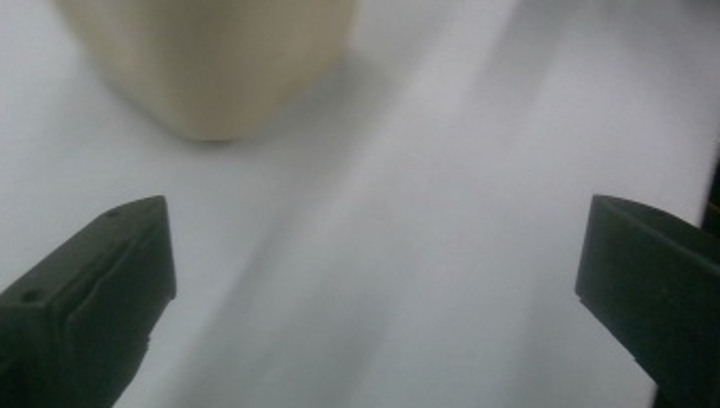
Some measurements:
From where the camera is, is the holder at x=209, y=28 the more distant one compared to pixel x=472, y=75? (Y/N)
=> N
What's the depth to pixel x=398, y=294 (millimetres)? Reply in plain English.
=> Estimated at 147 millimetres.
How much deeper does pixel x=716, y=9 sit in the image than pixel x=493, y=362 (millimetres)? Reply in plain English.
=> The gap is 99 millimetres.
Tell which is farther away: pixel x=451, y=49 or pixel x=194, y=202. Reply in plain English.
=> Pixel x=451, y=49 is the farther one.
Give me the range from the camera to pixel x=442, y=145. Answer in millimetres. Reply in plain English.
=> 174 millimetres from the camera.
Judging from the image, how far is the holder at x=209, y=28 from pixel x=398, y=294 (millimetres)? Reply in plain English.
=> Roughly 94 millimetres.
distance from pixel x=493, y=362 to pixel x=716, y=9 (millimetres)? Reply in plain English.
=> Straight line: 228 millimetres.
